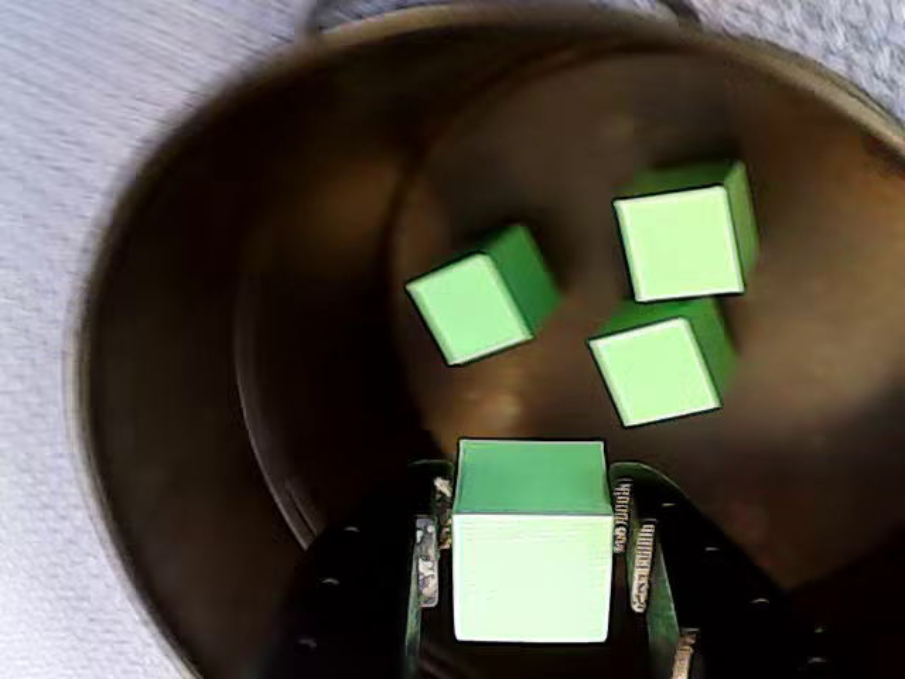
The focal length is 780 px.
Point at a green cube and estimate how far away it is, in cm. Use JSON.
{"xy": [482, 304], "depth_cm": 19.4}
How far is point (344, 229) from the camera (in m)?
0.21
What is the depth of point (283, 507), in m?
0.21
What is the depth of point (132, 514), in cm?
16.4
